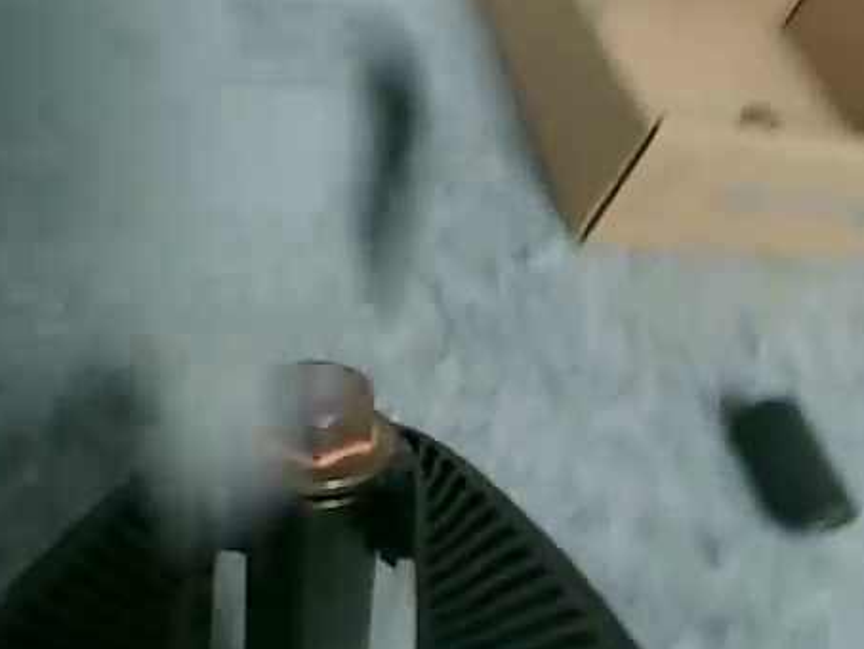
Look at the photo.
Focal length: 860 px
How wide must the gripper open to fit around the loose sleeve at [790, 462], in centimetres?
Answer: 2.0
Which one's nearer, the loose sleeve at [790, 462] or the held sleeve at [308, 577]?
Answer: held sleeve
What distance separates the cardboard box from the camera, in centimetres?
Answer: 26.9
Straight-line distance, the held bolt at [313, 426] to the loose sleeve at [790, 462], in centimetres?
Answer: 15.8
